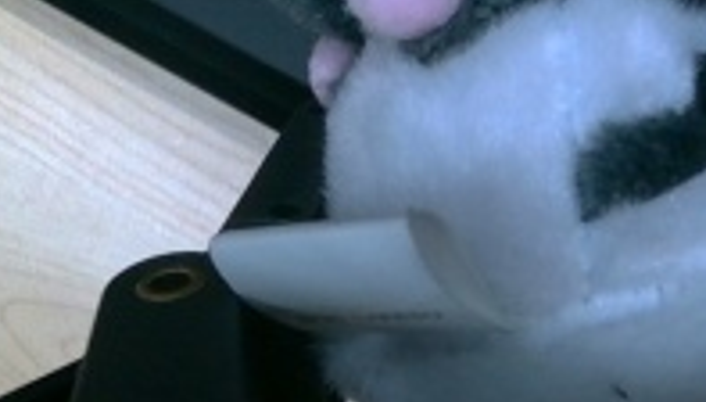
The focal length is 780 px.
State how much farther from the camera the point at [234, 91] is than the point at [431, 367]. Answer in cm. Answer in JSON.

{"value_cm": 16.5}

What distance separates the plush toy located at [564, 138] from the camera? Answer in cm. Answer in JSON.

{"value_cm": 5.3}

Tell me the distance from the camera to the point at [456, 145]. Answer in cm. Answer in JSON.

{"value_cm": 5.7}

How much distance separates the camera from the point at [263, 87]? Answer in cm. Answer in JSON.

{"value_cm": 22.6}

